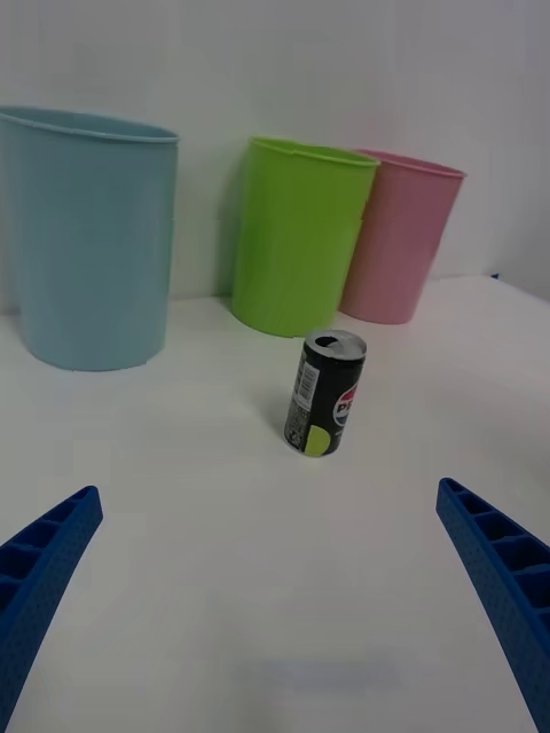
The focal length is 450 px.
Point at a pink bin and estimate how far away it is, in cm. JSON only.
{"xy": [401, 236], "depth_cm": 61.7}
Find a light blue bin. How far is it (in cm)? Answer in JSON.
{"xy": [89, 236], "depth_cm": 38.7}
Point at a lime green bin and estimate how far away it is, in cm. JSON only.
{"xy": [300, 236], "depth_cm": 52.9}
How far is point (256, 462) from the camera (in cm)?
38.3
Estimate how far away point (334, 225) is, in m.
0.527
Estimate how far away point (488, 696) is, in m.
0.242
